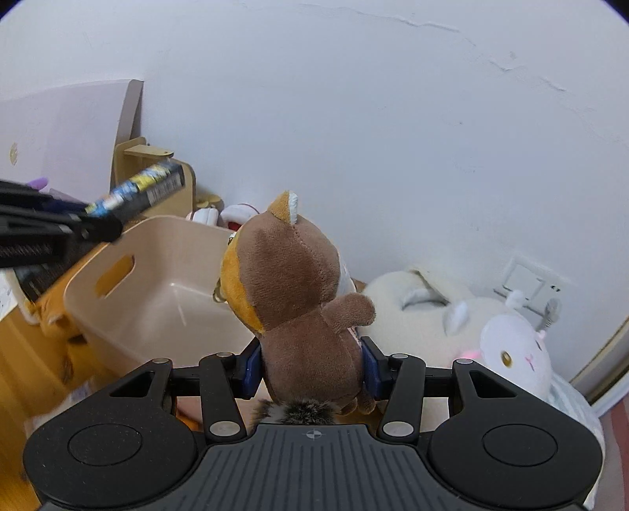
[INFO] the spot at (278, 325) z distance from camera: 11.2 cm
[INFO] the spot at (500, 209) camera range: 40.0 cm
[INFO] estimated depth of the spot at (379, 145): 41.4 cm
[INFO] depth of the spot at (223, 243): 36.8 cm
